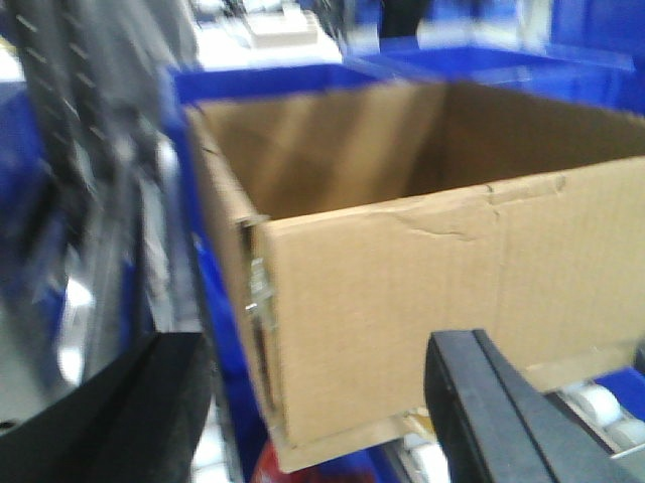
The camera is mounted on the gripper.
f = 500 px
> Is the point at 134,358 less than 18cm from the camera?
yes
> Estimate the distance that separates the carton at 403,272 and the point at 365,301.
2.5cm
> Estimate the distance from the camera to the carton at 403,272.
26.1cm
> Can you tell me which is farther away, the point at 549,464 or the point at 276,286?
the point at 276,286
> Camera-to-point at 365,301 range?
26.2cm
> Can you tell if the point at 206,368 is closer to the camera than the point at 290,313?
yes
